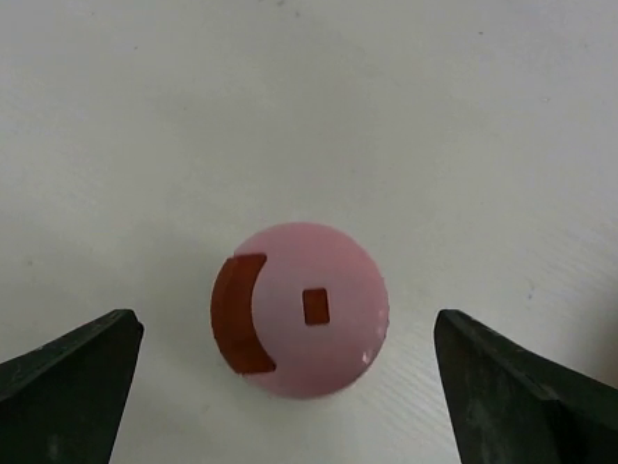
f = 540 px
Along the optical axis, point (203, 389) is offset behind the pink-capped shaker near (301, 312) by 9.7cm.
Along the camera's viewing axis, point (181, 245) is 25.1cm out.
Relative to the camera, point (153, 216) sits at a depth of 25.3cm.
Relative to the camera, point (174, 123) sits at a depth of 26.6cm.
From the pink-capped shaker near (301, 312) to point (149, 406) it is 12.9cm.
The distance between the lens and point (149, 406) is 23.2cm.
